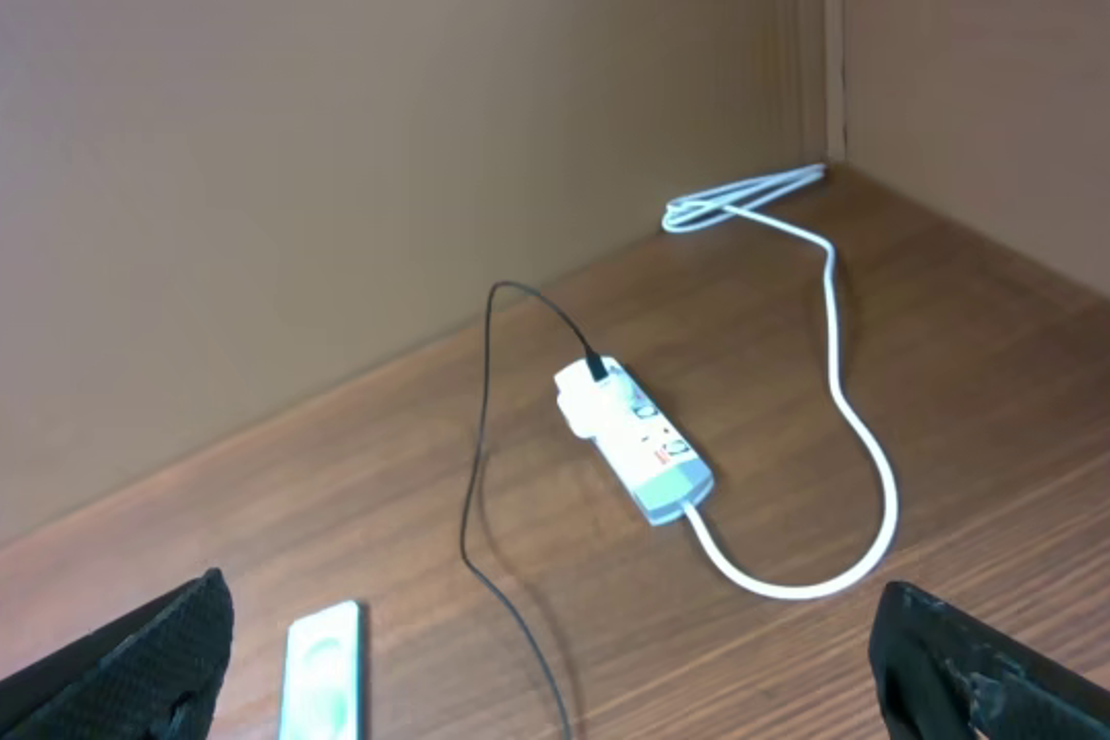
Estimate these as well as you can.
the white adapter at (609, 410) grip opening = 67 millimetres
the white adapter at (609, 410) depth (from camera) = 603 millimetres
